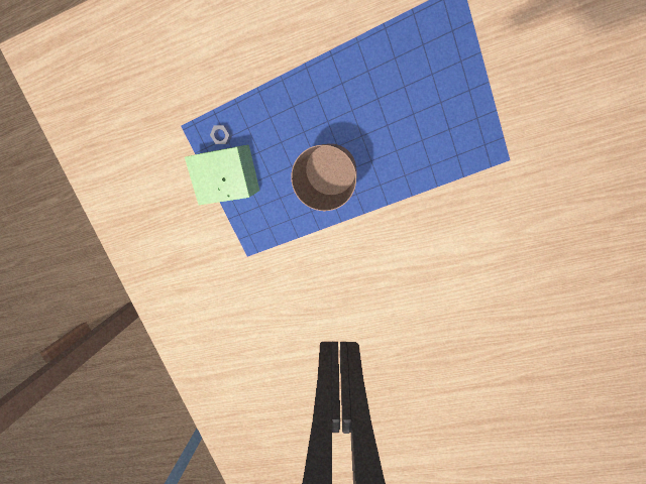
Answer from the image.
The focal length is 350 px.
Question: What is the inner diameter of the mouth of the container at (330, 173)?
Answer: 0.081 m

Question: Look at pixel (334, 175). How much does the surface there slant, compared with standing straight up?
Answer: 90 deg

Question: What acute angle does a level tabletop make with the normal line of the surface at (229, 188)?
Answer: 90 deg

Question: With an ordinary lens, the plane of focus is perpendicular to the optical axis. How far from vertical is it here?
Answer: 69 deg

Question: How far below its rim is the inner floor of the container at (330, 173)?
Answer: 0.076 m

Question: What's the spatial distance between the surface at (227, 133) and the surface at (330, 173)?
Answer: 0.159 m

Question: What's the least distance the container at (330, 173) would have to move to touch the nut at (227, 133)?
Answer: 0.116 m

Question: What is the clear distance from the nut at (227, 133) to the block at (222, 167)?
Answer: 0.006 m

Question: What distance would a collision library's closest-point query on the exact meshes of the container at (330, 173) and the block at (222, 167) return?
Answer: 0.074 m

